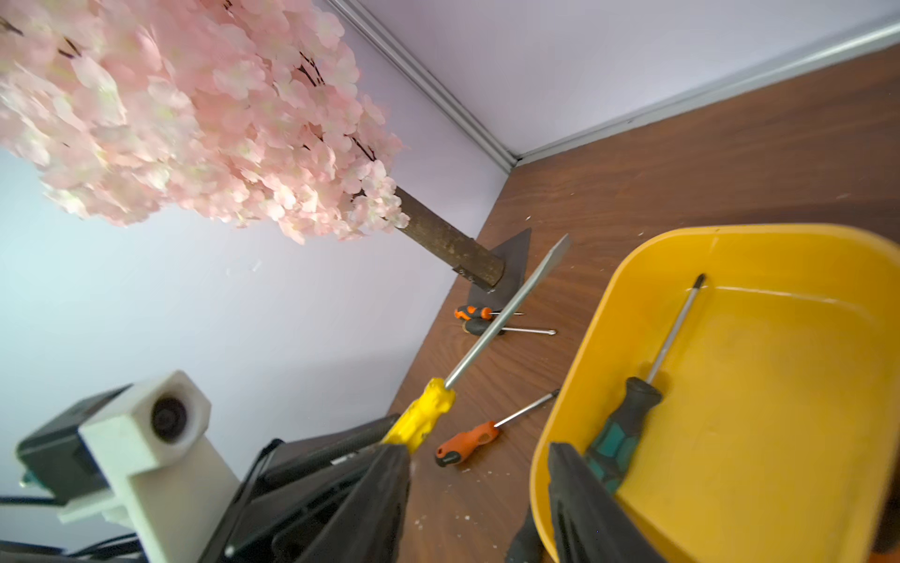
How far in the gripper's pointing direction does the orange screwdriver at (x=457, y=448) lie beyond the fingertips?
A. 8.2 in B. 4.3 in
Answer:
A
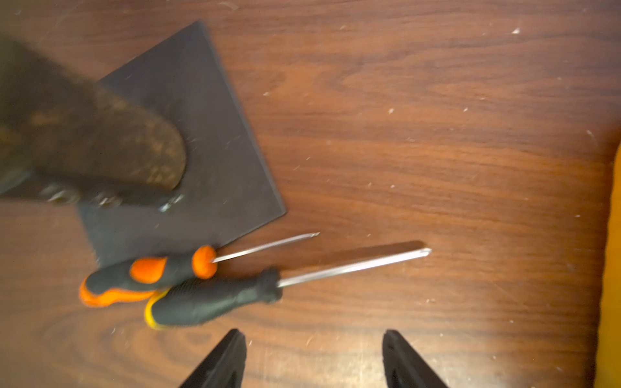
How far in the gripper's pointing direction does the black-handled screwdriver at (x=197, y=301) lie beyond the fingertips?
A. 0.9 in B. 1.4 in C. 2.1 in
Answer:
B
